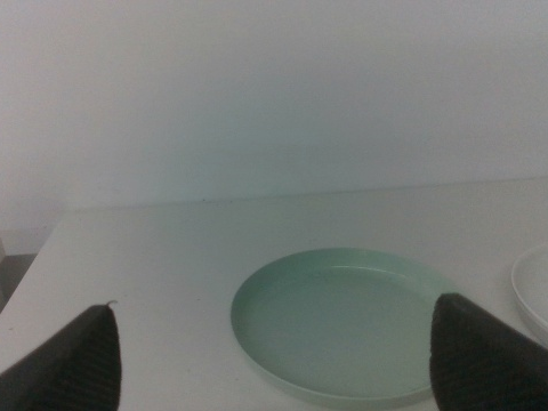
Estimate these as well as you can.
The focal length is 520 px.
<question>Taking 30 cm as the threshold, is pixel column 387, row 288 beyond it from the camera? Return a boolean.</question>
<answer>true</answer>
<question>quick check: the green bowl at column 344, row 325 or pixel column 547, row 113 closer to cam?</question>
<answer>the green bowl at column 344, row 325</answer>
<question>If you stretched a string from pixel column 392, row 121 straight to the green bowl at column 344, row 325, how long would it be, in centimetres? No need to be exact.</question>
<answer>~30 cm</answer>
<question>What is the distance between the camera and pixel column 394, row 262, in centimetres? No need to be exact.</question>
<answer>~47 cm</answer>
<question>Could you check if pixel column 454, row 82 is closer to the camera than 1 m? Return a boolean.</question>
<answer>true</answer>
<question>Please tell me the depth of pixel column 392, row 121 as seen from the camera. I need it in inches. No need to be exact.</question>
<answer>~25 in</answer>
